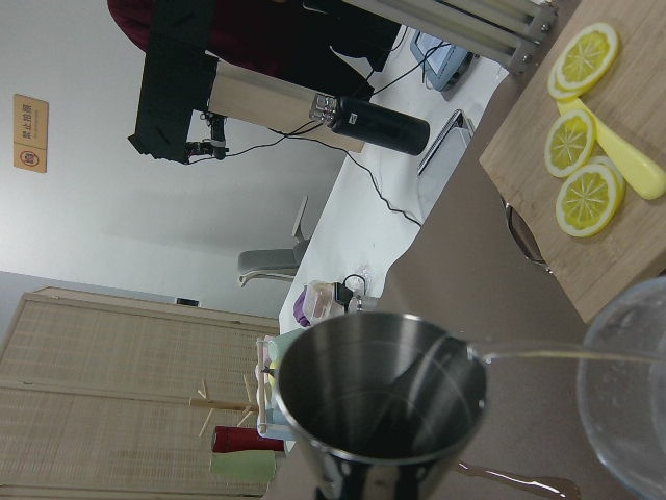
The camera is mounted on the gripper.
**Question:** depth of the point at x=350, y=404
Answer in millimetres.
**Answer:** approx. 230 millimeters

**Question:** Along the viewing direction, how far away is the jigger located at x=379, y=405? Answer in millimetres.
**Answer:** approx. 230 millimeters

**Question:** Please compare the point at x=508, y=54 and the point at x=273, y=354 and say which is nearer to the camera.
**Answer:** the point at x=508, y=54

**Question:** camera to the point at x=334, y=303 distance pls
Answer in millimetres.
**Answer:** approx. 1177 millimeters

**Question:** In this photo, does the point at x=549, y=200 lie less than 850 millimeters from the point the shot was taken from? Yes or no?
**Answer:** yes

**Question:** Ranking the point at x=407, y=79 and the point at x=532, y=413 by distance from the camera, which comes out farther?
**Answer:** the point at x=407, y=79

